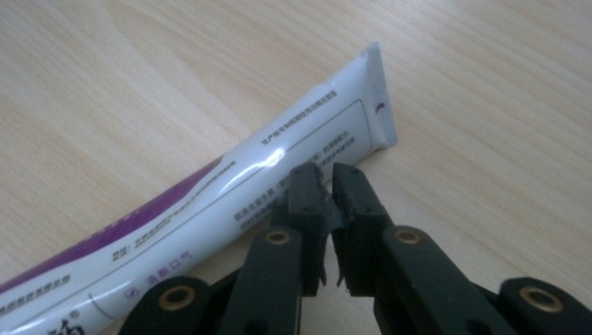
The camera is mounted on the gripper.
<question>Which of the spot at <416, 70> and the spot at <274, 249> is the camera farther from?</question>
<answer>Seen from the camera, of the spot at <416, 70> and the spot at <274, 249> the further one is the spot at <416, 70>.</answer>
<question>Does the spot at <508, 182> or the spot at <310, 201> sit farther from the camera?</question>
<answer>Of the spot at <508, 182> and the spot at <310, 201>, the one sitting further away is the spot at <508, 182>.</answer>
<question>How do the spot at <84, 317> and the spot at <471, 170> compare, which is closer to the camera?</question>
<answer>Looking at the spot at <84, 317> and the spot at <471, 170>, the camera sits closer to the spot at <84, 317>.</answer>
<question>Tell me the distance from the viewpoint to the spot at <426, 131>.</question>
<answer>The z-distance from the camera to the spot at <426, 131> is 0.148 m.</answer>
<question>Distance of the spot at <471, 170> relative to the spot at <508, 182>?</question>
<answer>The segment joining the spot at <508, 182> and the spot at <471, 170> has a length of 0.018 m.</answer>
